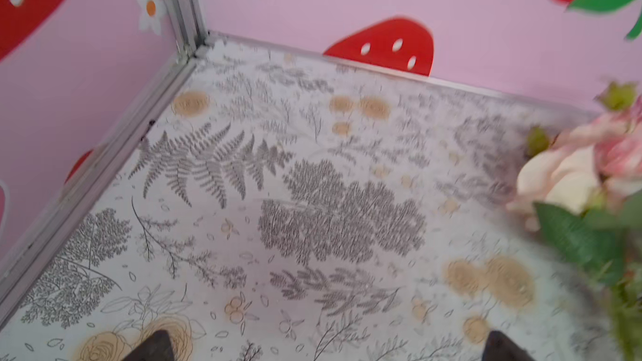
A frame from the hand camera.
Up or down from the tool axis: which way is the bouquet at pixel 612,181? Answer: down
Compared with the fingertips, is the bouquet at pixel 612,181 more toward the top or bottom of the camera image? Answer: top
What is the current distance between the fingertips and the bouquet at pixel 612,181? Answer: 26.6 cm
